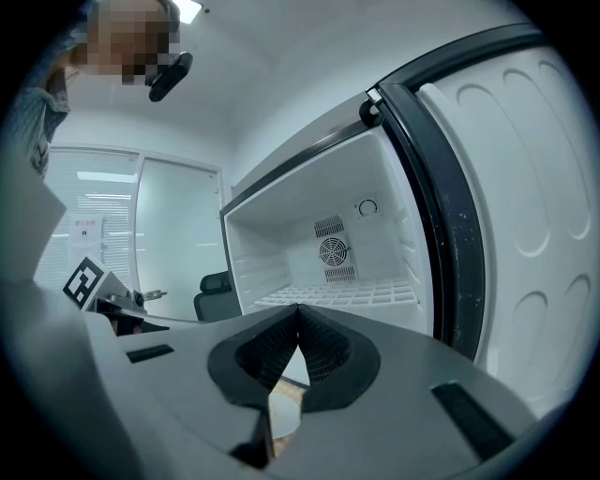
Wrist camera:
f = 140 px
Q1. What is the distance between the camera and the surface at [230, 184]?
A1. 65.9 inches

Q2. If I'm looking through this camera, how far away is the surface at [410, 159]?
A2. 3.8 inches

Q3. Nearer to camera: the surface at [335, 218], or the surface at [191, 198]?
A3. the surface at [335, 218]

